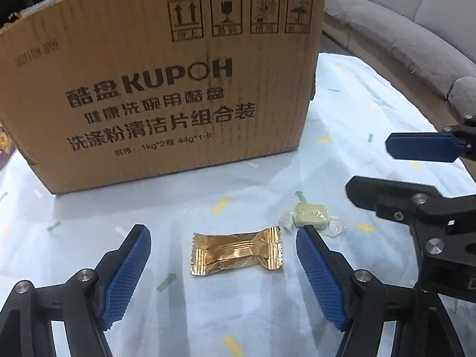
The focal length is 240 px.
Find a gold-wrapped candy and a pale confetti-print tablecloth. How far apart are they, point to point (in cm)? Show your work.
Gold-wrapped candy: pixel (236, 251), depth ≈ 14.4 cm
Pale confetti-print tablecloth: pixel (32, 251), depth ≈ 14.5 cm
Difference across the image ≈ 17.1 cm
Depth difference = 14.5 - 14.4 = 0.1 cm
Distance = √(difference across the image² + depth difference²) = √(17.1² + 0.1²) = 17.1 cm
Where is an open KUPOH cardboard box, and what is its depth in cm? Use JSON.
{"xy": [151, 85], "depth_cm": 13.0}
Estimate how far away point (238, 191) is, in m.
0.182
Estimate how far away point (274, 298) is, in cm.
12.7
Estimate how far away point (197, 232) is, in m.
0.161
